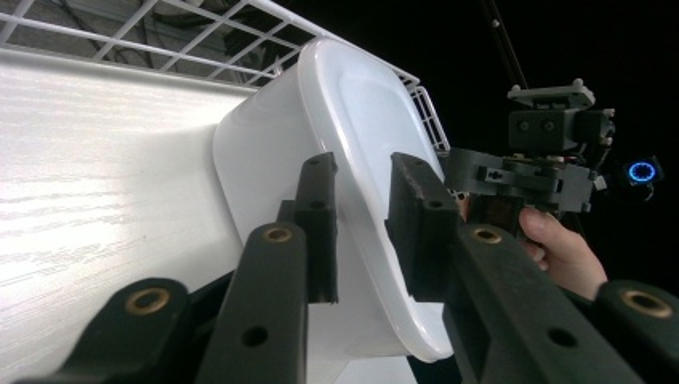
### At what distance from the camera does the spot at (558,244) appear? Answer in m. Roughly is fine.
The camera is 0.24 m from the spot at (558,244).

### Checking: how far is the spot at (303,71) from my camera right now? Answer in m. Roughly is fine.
That's 0.11 m.

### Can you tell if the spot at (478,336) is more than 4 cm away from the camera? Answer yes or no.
yes

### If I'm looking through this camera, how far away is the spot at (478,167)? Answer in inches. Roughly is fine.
Depth: 8 in.

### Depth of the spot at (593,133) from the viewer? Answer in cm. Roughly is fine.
Depth: 23 cm.

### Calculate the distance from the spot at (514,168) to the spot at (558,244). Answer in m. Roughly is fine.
My estimate is 0.08 m.

